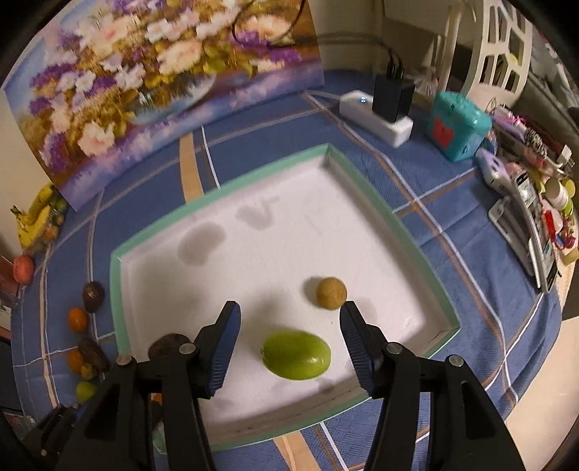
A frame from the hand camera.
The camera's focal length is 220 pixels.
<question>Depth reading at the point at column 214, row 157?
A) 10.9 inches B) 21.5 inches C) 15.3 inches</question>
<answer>A</answer>
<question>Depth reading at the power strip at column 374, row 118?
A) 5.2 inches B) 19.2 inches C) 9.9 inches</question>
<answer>C</answer>
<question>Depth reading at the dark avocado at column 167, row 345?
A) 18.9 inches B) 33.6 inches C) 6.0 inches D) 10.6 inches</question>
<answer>C</answer>
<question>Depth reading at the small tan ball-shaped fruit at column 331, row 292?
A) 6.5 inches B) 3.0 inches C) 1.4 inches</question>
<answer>A</answer>
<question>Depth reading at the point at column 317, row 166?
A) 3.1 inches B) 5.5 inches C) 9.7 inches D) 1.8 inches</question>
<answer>C</answer>
